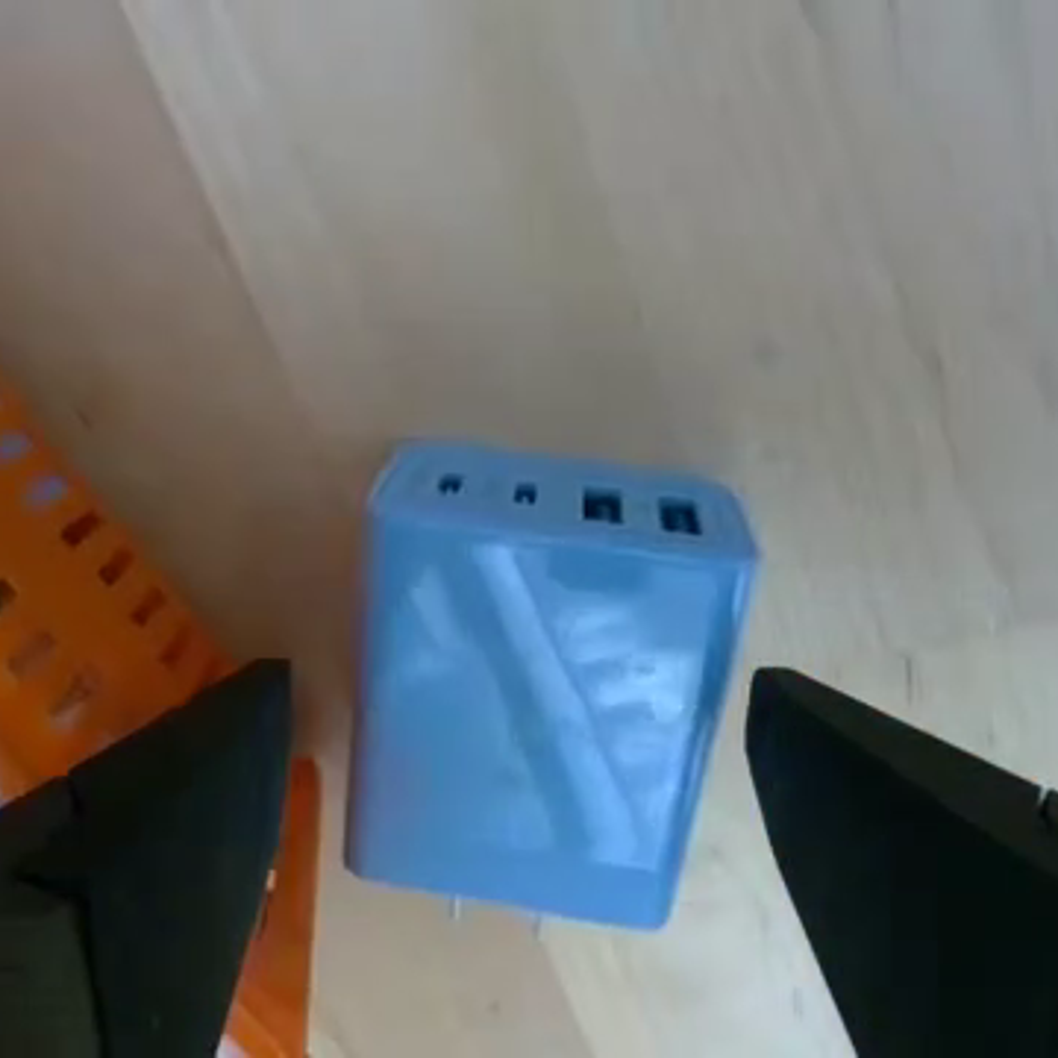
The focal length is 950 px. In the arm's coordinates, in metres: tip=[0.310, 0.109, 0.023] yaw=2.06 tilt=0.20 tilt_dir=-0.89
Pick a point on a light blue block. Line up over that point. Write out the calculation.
Light blue block: pixel (553, 692)
Where the gripper would land: (521, 682)
Error right in the picture: about 0.004 m
Error up in the picture: about -0.001 m
Picture right, in the arm's axes = (cos(yaw), sin(yaw)) = (cos(2.06), sin(2.06)) = (-0.470, 0.883)
Picture up, in the arm's axes = (-sin(yaw), cos(yaw)) = (-0.883, -0.470)
Move = error right * picture right + error up * picture up = 0.004 * (-0.470, 0.883) + (-0.001) * (-0.883, -0.470) = (-0.001, 0.004) m
New position = tip + move = (0.310, 0.109) + (-0.001, 0.004) = (0.309, 0.113) m
Distance to move = sqrt((-0.001)^2 + 0.004^2) = 0.004 m
Already lined up (within 0.02 m)? 0.004 < 0.02, so yes
